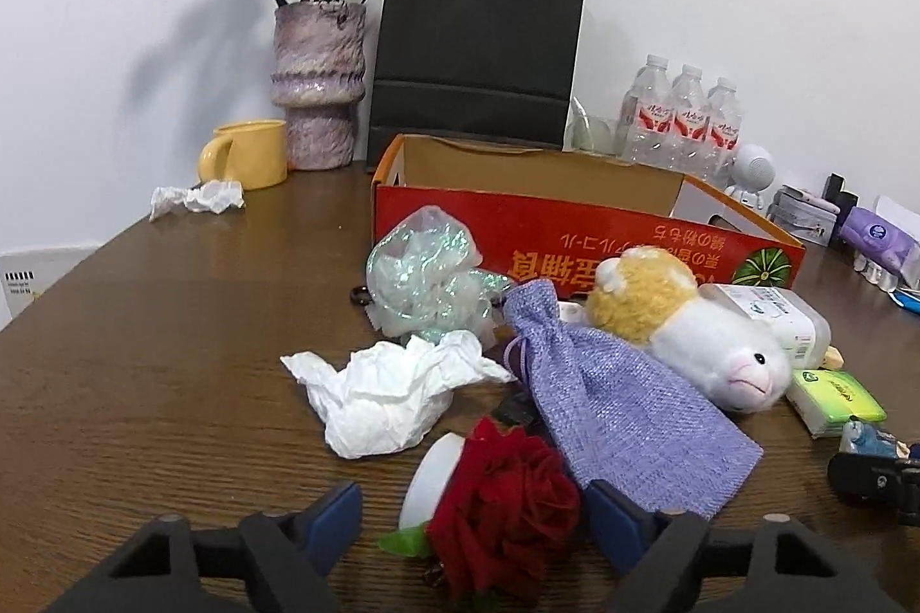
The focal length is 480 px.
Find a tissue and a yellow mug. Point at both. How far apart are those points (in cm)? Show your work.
Tissue: pixel (392, 390), depth: about 17.8 cm
Yellow mug: pixel (249, 152), depth: about 47.3 cm
Difference in the image plane: about 34.7 cm
Depth difference = 47.3 - 17.8 = 29.5 cm
Distance = sqrt(difference in the image plane^2 + depth difference^2) = sqrt(34.7^2 + 29.5^2) = 45.5 cm
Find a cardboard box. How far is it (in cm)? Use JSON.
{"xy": [538, 211], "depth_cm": 28.0}
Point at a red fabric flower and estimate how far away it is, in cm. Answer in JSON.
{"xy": [506, 512], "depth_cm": 12.9}
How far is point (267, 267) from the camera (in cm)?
32.6
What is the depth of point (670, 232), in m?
0.29
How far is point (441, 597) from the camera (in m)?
0.14
